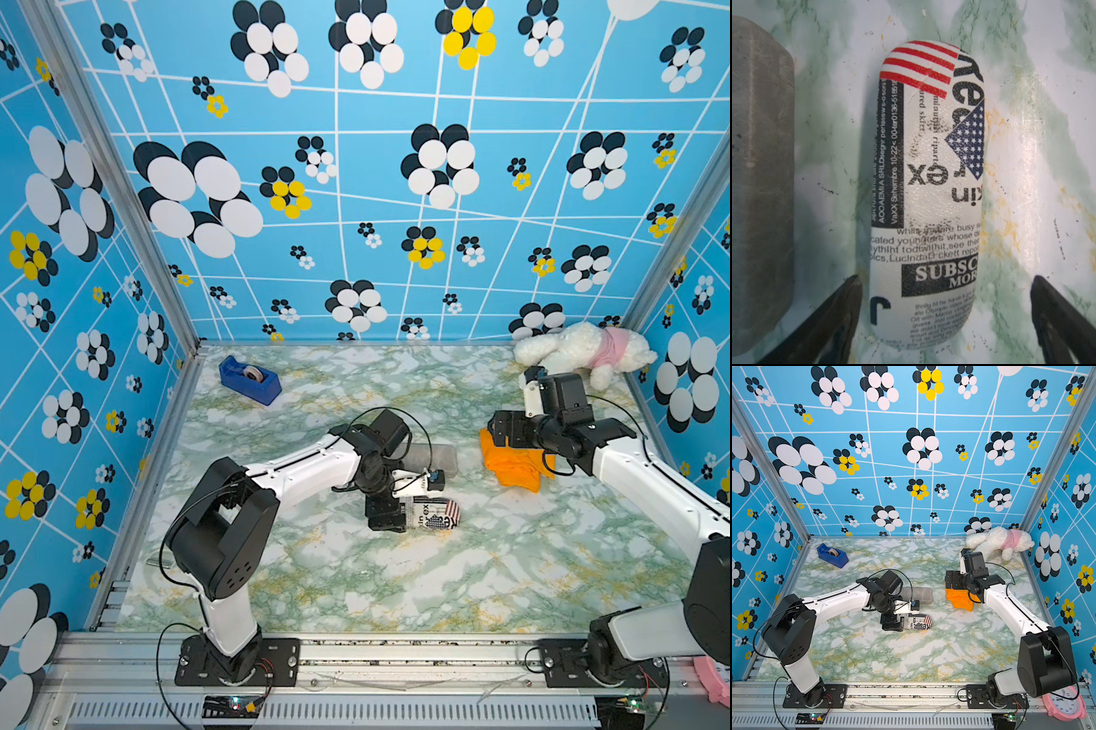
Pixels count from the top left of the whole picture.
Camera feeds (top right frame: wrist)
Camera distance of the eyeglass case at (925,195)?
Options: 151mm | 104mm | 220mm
104mm
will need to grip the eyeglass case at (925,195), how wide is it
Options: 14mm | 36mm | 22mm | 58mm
58mm
